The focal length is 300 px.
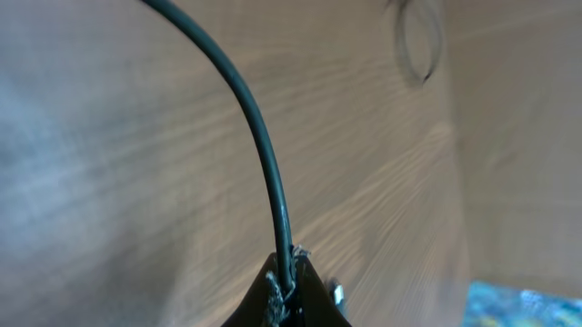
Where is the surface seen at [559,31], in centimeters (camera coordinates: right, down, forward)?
(50.1, -24.9, 54.9)

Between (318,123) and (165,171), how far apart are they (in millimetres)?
132

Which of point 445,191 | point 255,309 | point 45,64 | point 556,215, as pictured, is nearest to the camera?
point 255,309

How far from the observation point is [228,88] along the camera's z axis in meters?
0.166

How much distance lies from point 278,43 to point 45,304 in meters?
0.183

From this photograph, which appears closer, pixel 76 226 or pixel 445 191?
pixel 76 226

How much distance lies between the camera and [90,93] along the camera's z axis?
0.113 m

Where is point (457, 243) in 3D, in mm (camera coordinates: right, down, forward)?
(353, 170, 625)

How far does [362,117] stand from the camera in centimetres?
29.6

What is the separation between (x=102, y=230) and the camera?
11.4cm

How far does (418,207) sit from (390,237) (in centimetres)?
11.5

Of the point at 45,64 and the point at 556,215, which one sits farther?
the point at 556,215

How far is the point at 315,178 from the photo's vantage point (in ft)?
0.741

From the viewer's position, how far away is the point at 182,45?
0.477 ft

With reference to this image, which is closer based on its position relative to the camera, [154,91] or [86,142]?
[86,142]

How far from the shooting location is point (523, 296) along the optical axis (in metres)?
0.710

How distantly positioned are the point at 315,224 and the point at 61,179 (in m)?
0.159

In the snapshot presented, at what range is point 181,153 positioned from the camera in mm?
141

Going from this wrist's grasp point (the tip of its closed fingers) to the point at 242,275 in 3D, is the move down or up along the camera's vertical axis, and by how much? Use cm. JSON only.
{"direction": "down", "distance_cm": 2.9}

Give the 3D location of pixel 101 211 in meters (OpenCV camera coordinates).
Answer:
(-0.074, 0.018, 0.114)

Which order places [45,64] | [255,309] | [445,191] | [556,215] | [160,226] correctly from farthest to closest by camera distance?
1. [556,215]
2. [445,191]
3. [160,226]
4. [45,64]
5. [255,309]

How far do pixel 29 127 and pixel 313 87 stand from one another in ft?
0.580

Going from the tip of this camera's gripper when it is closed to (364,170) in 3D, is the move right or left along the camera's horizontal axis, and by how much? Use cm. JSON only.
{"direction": "right", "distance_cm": 7.2}

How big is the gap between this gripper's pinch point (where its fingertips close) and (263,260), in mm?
88

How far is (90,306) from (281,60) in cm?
17.0

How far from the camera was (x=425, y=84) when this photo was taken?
488 mm

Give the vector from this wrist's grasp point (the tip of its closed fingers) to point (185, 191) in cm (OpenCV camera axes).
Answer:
(-5.0, -2.1, 4.7)
